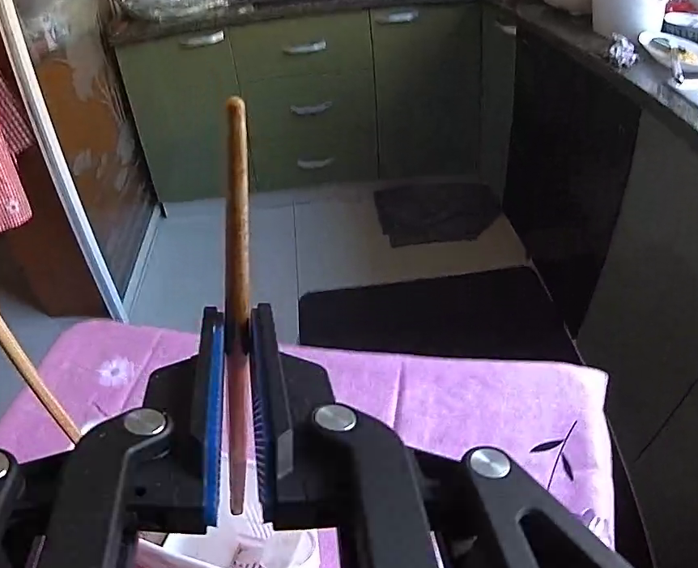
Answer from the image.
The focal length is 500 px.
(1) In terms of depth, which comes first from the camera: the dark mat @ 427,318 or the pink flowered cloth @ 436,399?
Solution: It's the pink flowered cloth.
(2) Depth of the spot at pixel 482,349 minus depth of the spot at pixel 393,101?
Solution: Estimated -0.28 m.
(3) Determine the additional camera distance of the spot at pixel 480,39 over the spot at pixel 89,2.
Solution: Just about 0.30 m.
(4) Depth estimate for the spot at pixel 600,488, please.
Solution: 0.38 m.
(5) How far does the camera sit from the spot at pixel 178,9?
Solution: Roughly 1.42 m.
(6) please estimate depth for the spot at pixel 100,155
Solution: The depth is 1.37 m.
